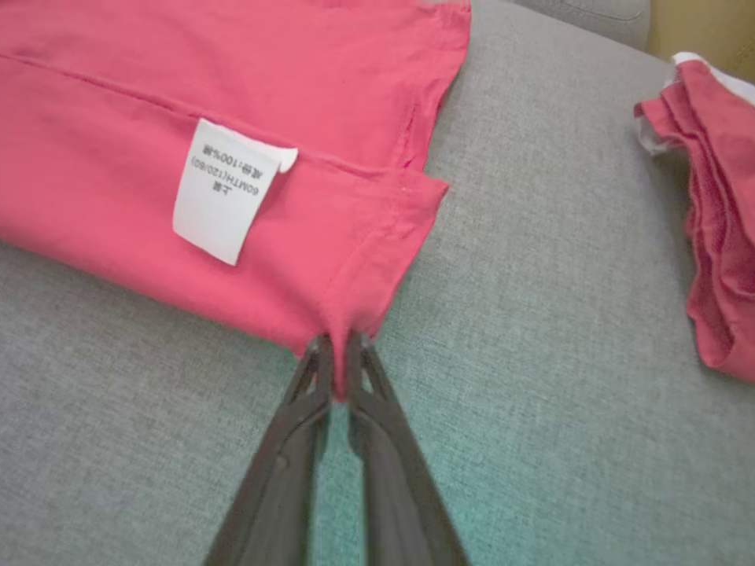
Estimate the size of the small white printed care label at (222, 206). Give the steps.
Actual size ≈ 3.9 cm
Edge pixels: (207, 252), (246, 138)
Apparent size = √((246 − 207)² + (252 − 138)²) = 120 px
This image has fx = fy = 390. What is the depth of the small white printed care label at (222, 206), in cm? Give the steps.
Depth = focal length × actual size ÷ apparent size = 390 × 3.9 ÷ 120 = 12.7 cm
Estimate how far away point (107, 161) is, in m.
0.141
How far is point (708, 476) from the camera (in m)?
0.131
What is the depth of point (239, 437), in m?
0.121
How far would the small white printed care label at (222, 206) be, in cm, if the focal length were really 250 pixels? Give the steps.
Depth = focal length × actual size ÷ apparent size = 250 × 3.9 ÷ 120 = 8.1 cm
